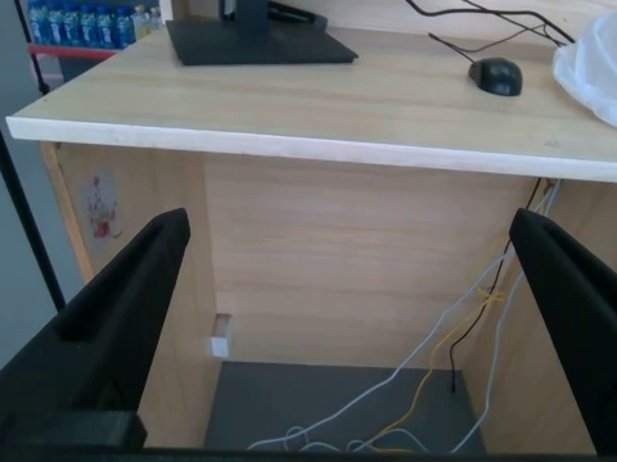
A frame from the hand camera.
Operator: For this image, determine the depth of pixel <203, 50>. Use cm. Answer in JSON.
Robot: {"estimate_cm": 50}
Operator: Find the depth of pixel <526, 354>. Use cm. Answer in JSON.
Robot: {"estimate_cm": 94}
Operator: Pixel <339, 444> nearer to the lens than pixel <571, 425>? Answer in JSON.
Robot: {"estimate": false}
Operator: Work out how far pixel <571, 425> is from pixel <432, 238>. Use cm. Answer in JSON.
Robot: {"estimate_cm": 47}
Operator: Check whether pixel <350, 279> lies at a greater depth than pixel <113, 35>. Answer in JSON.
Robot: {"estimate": false}
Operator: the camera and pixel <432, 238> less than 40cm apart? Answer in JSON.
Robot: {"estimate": false}
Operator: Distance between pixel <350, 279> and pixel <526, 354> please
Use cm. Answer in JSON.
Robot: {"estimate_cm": 44}
